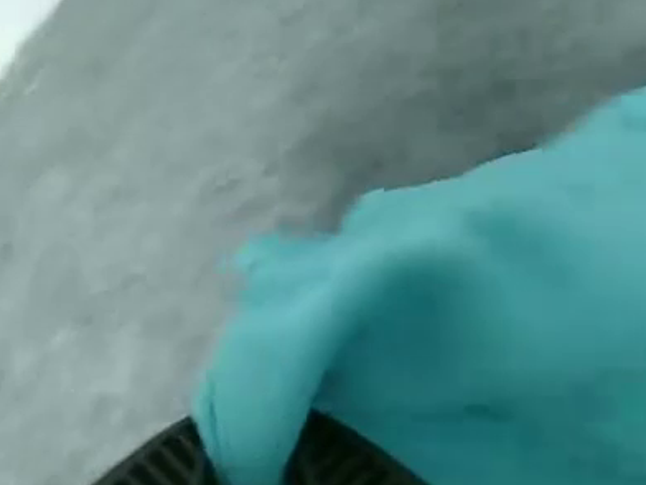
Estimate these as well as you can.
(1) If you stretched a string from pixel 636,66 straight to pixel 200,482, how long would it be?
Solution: Approx. 132 mm
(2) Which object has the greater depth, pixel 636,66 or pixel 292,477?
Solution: Pixel 636,66
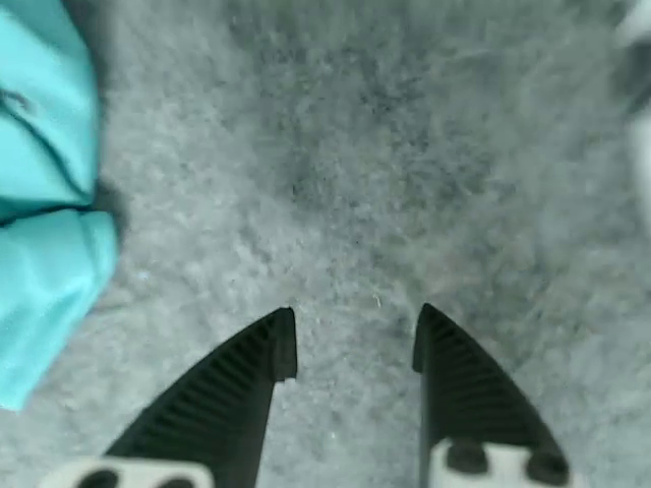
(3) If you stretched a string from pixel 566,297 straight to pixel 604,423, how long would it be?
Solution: Approx. 76 mm
